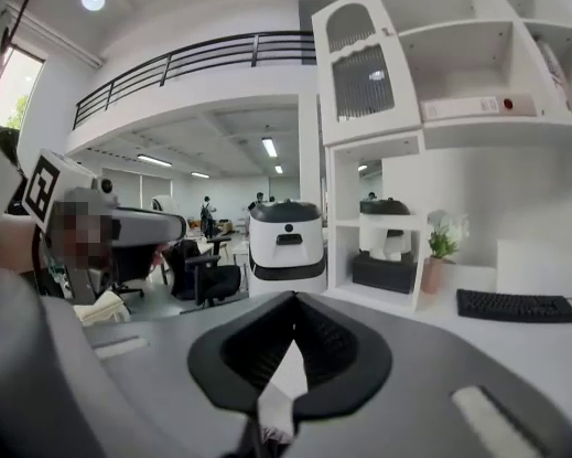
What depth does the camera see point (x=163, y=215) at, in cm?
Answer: 14.5 cm.
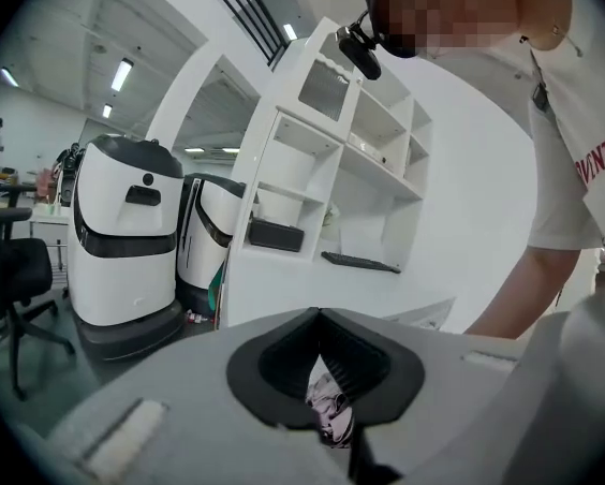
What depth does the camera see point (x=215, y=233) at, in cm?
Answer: 106.5 cm.
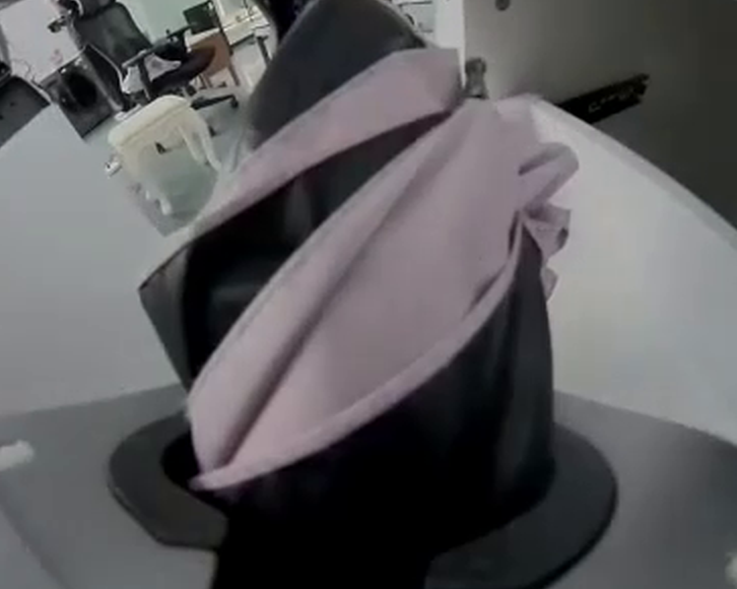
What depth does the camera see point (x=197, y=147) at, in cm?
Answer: 118.7 cm.
